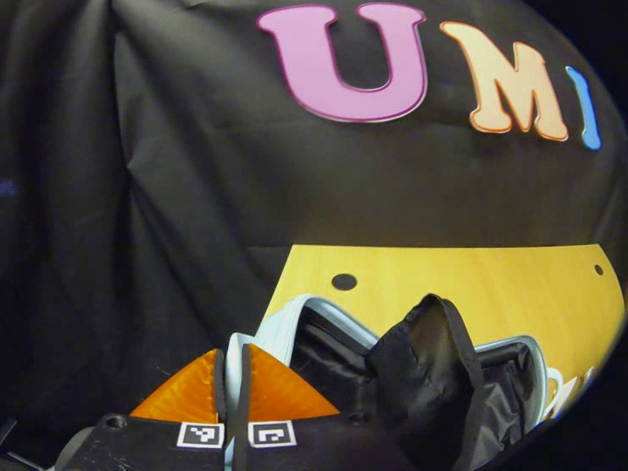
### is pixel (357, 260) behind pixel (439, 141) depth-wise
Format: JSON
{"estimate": true}

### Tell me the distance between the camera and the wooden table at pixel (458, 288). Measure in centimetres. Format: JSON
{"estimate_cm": 52.8}

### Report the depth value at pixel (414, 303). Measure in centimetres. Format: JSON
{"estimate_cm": 50.5}

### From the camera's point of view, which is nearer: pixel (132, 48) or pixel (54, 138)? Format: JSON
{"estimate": "pixel (54, 138)"}

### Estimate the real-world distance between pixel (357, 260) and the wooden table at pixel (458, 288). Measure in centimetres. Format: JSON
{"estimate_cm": 25.4}

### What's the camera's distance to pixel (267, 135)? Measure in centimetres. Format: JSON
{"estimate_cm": 53.8}

